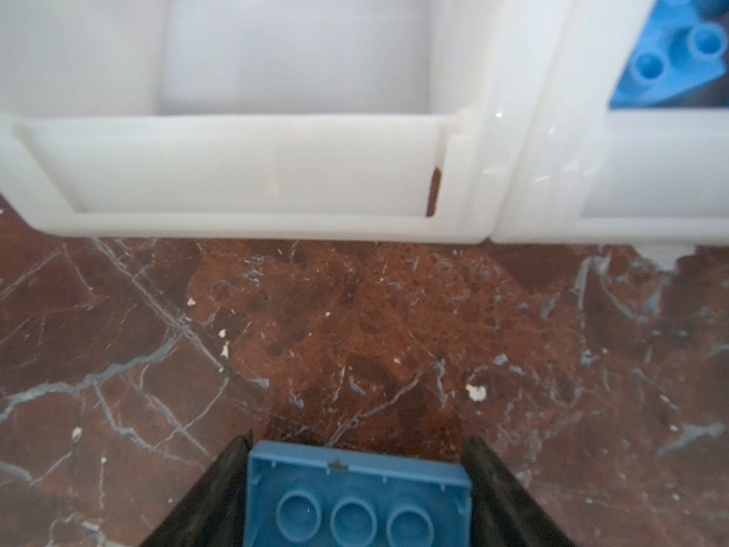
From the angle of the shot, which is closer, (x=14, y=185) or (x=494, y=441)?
(x=14, y=185)

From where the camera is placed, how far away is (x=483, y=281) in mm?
106

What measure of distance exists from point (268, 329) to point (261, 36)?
0.331ft

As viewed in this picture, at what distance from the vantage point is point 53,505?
3.98 inches

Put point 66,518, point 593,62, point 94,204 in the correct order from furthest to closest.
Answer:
point 66,518 → point 94,204 → point 593,62

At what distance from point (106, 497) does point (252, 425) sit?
55mm

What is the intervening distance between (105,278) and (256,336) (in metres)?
0.060

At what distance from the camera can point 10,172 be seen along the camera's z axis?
6.8 centimetres

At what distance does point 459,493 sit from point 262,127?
0.099m

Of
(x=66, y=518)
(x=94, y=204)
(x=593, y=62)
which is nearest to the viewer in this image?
(x=593, y=62)

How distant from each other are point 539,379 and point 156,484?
0.432 feet

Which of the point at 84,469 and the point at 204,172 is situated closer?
the point at 204,172

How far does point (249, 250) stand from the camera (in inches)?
4.26

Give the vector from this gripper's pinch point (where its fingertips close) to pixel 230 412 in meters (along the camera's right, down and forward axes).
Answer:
(-0.041, -0.007, 0.009)

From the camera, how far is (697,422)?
100 mm

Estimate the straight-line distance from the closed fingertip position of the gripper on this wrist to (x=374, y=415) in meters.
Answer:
0.013

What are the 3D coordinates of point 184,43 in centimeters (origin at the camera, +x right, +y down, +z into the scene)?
(-6.8, -8.1, 11.3)

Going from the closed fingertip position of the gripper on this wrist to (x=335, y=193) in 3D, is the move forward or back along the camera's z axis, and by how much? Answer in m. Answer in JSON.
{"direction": "back", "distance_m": 0.023}

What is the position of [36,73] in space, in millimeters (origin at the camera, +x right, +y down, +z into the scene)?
(-78, -45, 70)

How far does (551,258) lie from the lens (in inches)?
4.18

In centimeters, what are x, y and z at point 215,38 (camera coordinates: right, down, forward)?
(-5.6, -8.2, 11.3)

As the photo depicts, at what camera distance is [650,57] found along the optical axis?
0.283 ft

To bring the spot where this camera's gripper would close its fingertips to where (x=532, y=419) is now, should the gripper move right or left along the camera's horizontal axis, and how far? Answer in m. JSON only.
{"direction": "right", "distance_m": 0.059}

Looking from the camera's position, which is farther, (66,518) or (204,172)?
(66,518)

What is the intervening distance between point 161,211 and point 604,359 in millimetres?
137

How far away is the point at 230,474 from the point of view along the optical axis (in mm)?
75

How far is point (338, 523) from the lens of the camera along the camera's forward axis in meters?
0.081
